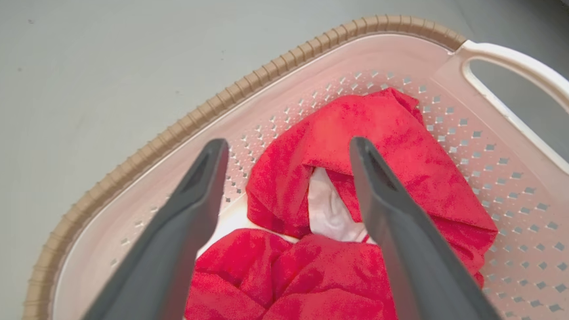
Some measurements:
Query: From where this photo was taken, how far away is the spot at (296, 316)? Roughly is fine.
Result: 0.23 metres
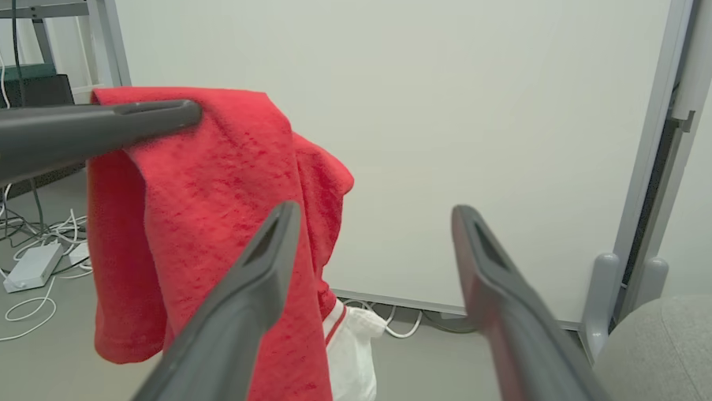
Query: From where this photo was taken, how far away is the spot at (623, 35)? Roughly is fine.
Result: 0.53 metres
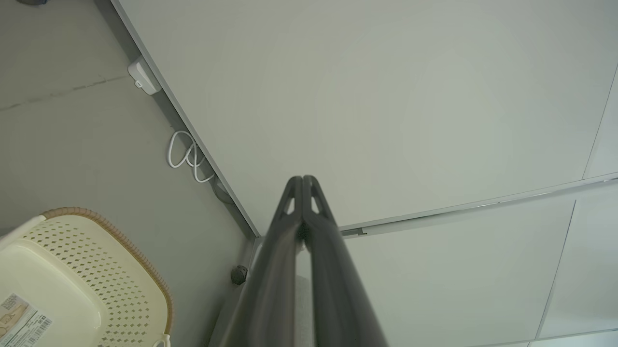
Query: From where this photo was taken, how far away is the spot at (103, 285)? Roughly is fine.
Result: 0.42 metres
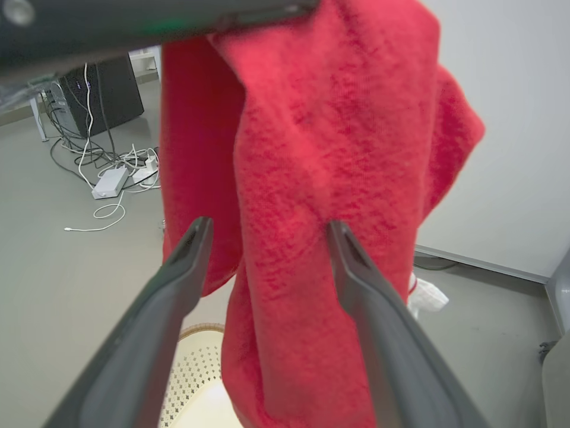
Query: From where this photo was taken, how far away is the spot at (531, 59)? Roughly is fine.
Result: 0.45 metres
